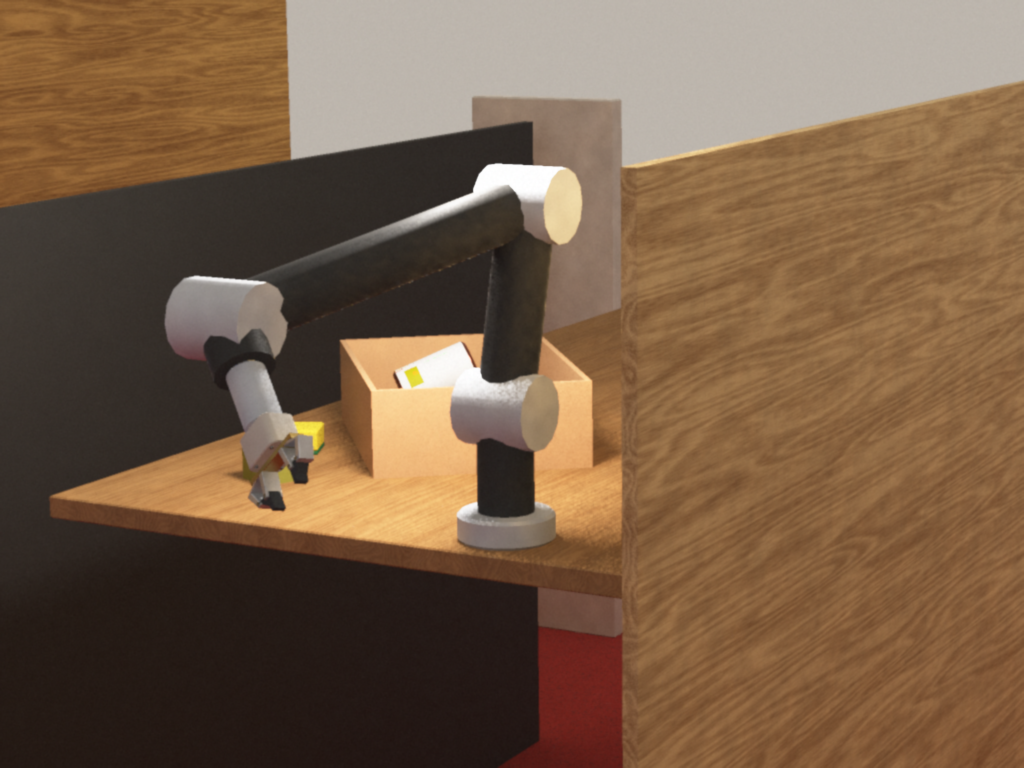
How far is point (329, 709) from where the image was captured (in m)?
4.137

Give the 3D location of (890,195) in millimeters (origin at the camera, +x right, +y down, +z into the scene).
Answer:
(527, -262, 3275)

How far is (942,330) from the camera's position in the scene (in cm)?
351.9

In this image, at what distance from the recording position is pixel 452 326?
439.9cm

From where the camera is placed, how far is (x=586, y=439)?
3196 millimetres

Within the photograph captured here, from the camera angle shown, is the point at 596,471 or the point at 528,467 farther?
the point at 596,471

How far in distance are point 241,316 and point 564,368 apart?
0.893m

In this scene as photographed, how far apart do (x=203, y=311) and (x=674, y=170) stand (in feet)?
1.818

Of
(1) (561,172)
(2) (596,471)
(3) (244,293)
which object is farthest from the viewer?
(2) (596,471)

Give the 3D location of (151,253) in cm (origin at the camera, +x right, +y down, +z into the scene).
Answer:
(-55.0, -19.9, 358.7)

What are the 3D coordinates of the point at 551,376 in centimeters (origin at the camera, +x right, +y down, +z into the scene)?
(5.8, -1.1, 342.6)

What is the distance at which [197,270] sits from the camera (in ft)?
12.114

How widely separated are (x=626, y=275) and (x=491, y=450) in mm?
312

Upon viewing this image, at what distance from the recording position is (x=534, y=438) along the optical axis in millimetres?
2778

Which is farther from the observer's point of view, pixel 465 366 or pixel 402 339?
pixel 402 339

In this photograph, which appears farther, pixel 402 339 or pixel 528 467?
pixel 402 339

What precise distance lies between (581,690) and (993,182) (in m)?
1.885

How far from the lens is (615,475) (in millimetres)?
3156

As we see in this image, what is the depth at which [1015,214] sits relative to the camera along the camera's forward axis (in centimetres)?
378.9

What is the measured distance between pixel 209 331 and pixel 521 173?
464 millimetres

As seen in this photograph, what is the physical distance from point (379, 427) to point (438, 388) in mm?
94

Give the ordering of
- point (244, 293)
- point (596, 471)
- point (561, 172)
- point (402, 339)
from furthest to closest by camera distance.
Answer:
point (402, 339) → point (596, 471) → point (561, 172) → point (244, 293)

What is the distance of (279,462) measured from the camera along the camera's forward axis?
247.6 cm
